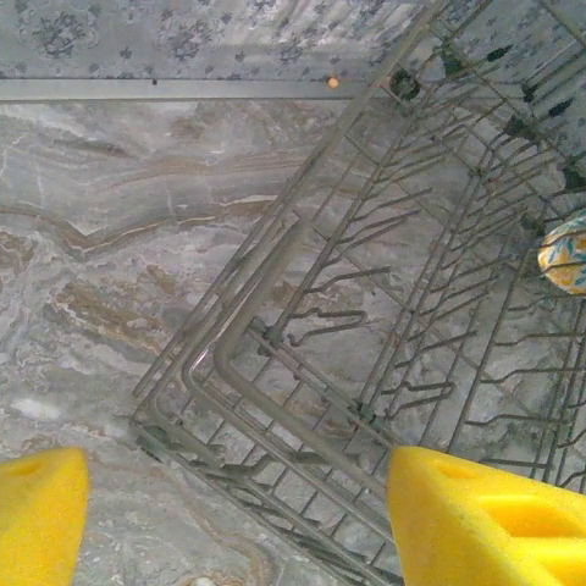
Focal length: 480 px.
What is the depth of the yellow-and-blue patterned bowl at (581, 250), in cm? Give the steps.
Actual span ~ 8.9 cm
Edge pixels: (576, 215), (576, 296)
Apparent span = 296 - 215 = 81 px
Distance from the camera = focal length * actual span / apparent span = 480 * 8.9 / 81 = 52.7 cm
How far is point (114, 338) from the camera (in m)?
0.373
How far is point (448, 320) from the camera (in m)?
0.492
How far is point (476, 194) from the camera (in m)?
0.558
